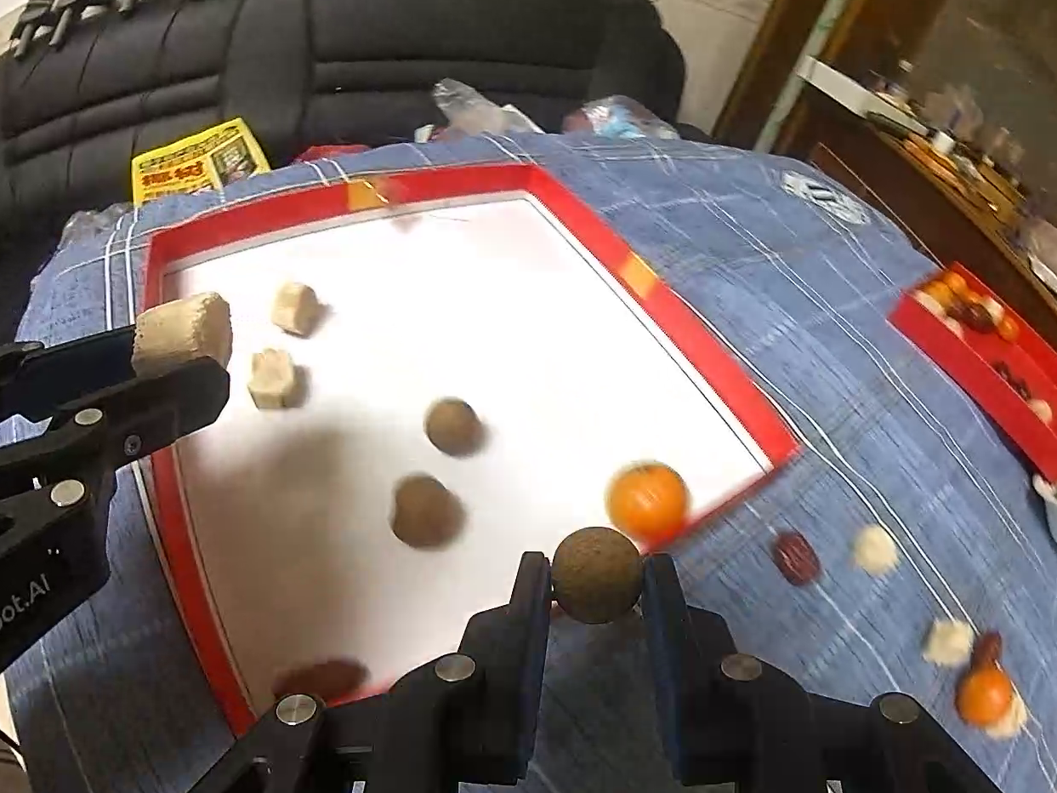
[request] Edge to edge, how wide is the small brown ball @ (597, 564)?
[reply] It measures about 2 cm.
[request] Ranking the small brown ball @ (597, 564) and the red box by distance from the camera, which comes out farther?
[reply] I think the red box.
[request] Estimate the distance between the camera and the round brown fruit @ (455, 430).
[reply] I'd estimate 20 cm.
[request] How far apart, point to point, are the small brown ball @ (597, 564) and the round brown fruit @ (455, 430)?
[reply] Looks like 11 cm.
[request] Find the distance between the red-rimmed white tray @ (488, 288) and the camera.
[reply] About 28 cm from the camera.
